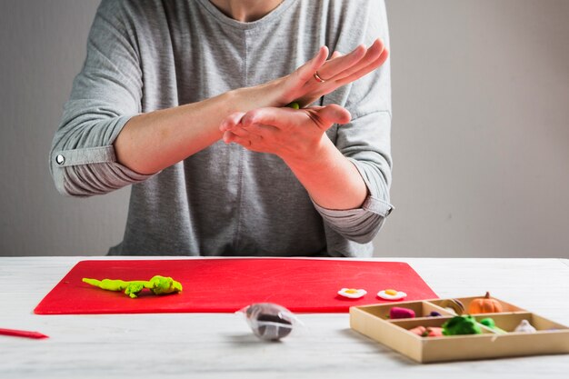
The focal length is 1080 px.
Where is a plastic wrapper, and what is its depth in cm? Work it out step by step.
Position in the image: (270, 320)
Opposite edges: (237, 312), (301, 324)
Apparent span = sqrt((301 - 237)^2 + (324 - 312)^2) = 65 px
Real span ≈ 6.3 cm
Distance from the camera = focal length * real span / apparent span = 1080 * 6.3 / 65 = 104.7 cm
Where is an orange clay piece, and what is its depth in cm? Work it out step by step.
Position in the image: (484, 305)
Opposite edges: (468, 306), (501, 304)
Apparent span = sqrt((501 - 468)^2 + (306 - 304)^2) = 33 px
Real span ≈ 3.3 cm
Distance from the camera = focal length * real span / apparent span = 1080 * 3.3 / 33 = 108.0 cm
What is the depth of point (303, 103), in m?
1.38
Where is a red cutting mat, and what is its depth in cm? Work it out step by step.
Position in the image: (233, 285)
Opposite edges: (47, 294), (421, 280)
Apparent span = sqrt((421 - 47)^2 + (294 - 280)^2) = 374 px
Real span ≈ 43.9 cm
Distance from the camera = focal length * real span / apparent span = 1080 * 43.9 / 374 = 126.8 cm
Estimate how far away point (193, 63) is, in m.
1.66
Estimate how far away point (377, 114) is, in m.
1.63
